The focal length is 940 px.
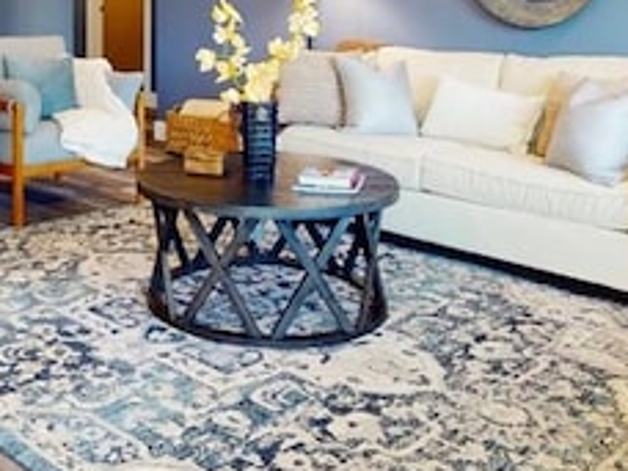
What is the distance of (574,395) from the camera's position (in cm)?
310

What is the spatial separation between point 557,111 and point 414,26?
59.8 inches

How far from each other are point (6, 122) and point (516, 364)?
2.88 m

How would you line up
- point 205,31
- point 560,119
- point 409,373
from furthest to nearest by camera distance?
point 205,31
point 560,119
point 409,373

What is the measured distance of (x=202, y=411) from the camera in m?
2.81

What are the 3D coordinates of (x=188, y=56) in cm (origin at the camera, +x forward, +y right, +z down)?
(684, -94, -134)

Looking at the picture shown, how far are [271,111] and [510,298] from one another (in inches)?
48.0

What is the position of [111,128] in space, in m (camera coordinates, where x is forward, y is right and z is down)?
(5.10, -1.13, -0.60)

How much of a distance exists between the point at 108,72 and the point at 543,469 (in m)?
3.59

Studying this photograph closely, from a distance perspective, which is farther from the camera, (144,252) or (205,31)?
(205,31)

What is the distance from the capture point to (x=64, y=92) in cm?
520

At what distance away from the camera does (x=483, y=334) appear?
3.56m

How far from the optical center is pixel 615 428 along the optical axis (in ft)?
9.56

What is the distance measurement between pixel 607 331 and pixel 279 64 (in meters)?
1.53

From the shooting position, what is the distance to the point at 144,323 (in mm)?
3456

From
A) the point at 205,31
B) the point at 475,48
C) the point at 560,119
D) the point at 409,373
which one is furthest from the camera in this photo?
the point at 205,31

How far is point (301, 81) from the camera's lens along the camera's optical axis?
4.97 metres

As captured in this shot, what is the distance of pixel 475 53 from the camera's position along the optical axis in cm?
534

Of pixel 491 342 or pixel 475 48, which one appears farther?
pixel 475 48

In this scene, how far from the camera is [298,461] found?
258cm

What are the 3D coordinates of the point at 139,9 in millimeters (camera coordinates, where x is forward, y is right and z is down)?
(9141, -1764, -2282)

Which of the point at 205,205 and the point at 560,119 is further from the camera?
the point at 560,119

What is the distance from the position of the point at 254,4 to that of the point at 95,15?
323 cm
